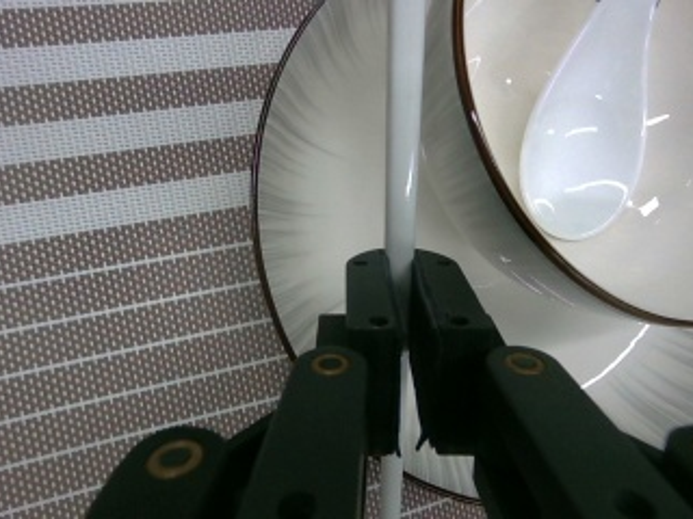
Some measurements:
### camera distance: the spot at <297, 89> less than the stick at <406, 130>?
No.

